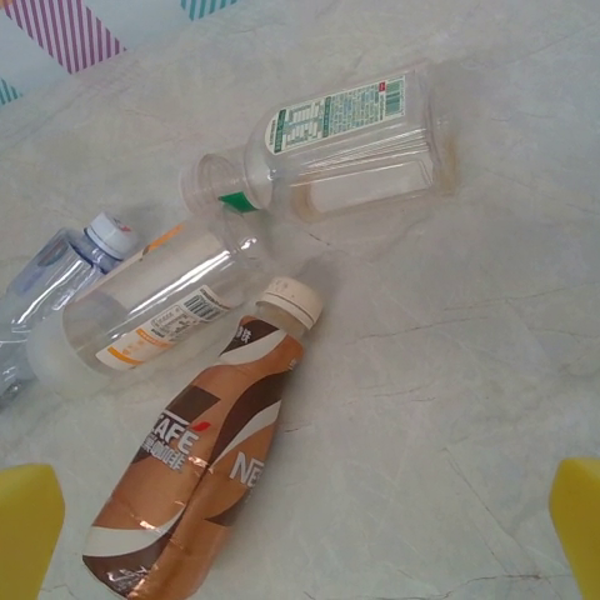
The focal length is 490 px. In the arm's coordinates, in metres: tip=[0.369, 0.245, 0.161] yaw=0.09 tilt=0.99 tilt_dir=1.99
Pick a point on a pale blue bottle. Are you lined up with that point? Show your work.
Pale blue bottle: pixel (10, 338)
Spot straight below the gripper: (453, 515)
Gap right in the image ≈ -0.272 m
Gap up in the image ≈ 0.117 m
Image right, in the arm's axes = (cos(yaw), sin(yaw)) = (cos(0.09), sin(0.09)) = (0.996, 0.090)
Image up, in the arm's axes = (-sin(yaw), cos(yaw)) = (-0.090, 0.996)
Move = gap right × image right + gap up × image up = -0.272 × (0.996, 0.090) + 0.117 × (-0.090, 0.996) = (-0.281, 0.092) m
Goal = tip + move = (0.369, 0.245) + (-0.281, 0.092) = (0.088, 0.337) m
Length of the move = √((-0.281)² + 0.092²) = 0.296 m
Lined up (within 0.02 m)? 0.296 ≥ 0.02, so no
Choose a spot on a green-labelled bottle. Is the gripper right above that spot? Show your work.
Green-labelled bottle: pixel (334, 150)
Spot straight below the gripper: (453, 515)
Gap right in the image ≈ -0.023 m
Gap up in the image ≈ 0.166 m
Image right, in the arm's axes = (cos(yaw), sin(yaw)) = (cos(0.09), sin(0.09)) = (0.996, 0.090)
Image up, in the arm's axes = (-sin(yaw), cos(yaw)) = (-0.090, 0.996)
Move = gap right × image right + gap up × image up = -0.023 × (0.996, 0.090) + 0.166 × (-0.090, 0.996) = (-0.038, 0.163) m
Goal = tip + move = (0.369, 0.245) + (-0.038, 0.163) = (0.331, 0.408) m
Length of the move = √((-0.038)² + 0.163²) = 0.167 m
Lined up (within 0.02 m)? 0.167 ≥ 0.02, so no
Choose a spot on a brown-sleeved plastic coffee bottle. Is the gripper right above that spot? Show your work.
Brown-sleeved plastic coffee bottle: pixel (203, 463)
Spot straight below the gripper: (453, 515)
Gap right in the image ≈ -0.098 m
Gap up in the image ≈ 0.023 m
Image right, in the arm's axes = (cos(yaw), sin(yaw)) = (cos(0.09), sin(0.09)) = (0.996, 0.090)
Image up, in the arm's axes = (-sin(yaw), cos(yaw)) = (-0.090, 0.996)
Move = gap right × image right + gap up × image up = -0.098 × (0.996, 0.090) + 0.023 × (-0.090, 0.996) = (-0.100, 0.014) m
Goal = tip + move = (0.369, 0.245) + (-0.100, 0.014) = (0.269, 0.259) m
Length of the move = √((-0.100)² + 0.014²) = 0.101 m
Lined up (within 0.02 m)? 0.101 ≥ 0.02, so no
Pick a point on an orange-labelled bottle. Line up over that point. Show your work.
Orange-labelled bottle: pixel (153, 319)
Spot straight below the gripper: (453, 515)
Gap right in the image ≈ -0.141 m
Gap up in the image ≈ 0.103 m
Image right, in the arm's axes = (cos(yaw), sin(yaw)) = (cos(0.09), sin(0.09)) = (0.996, 0.090)
Image up, in the arm's axes = (-sin(yaw), cos(yaw)) = (-0.090, 0.996)
Move = gap right × image right + gap up × image up = -0.141 × (0.996, 0.090) + 0.103 × (-0.090, 0.996) = (-0.150, 0.090) m
Goal = tip + move = (0.369, 0.245) + (-0.150, 0.090) = (0.219, 0.335) m
Length of the move = √((-0.150)² + 0.090²) = 0.175 m
Lined up already (within 0.02 m)? 0.175 ≥ 0.02, so no
